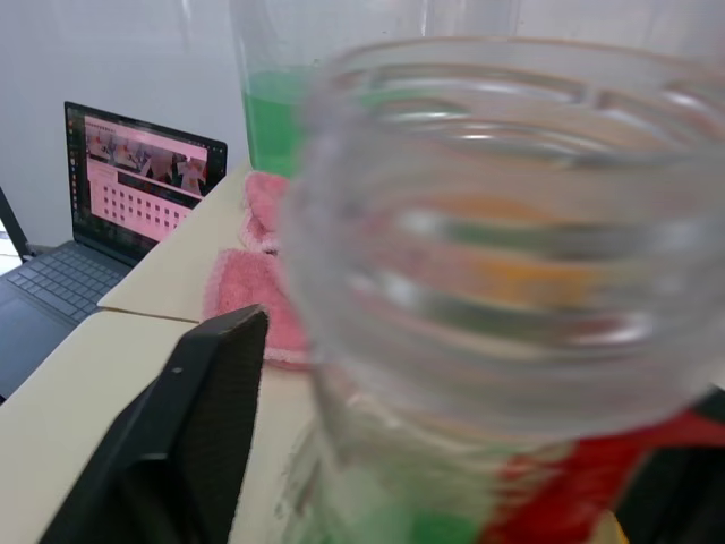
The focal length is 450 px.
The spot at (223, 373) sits 2.6 inches from the camera.
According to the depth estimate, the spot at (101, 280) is 30.5 inches from the camera.
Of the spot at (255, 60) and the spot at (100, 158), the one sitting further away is the spot at (100, 158).
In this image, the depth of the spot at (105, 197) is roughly 30.5 inches.
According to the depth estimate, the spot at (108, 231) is 32.0 inches from the camera.
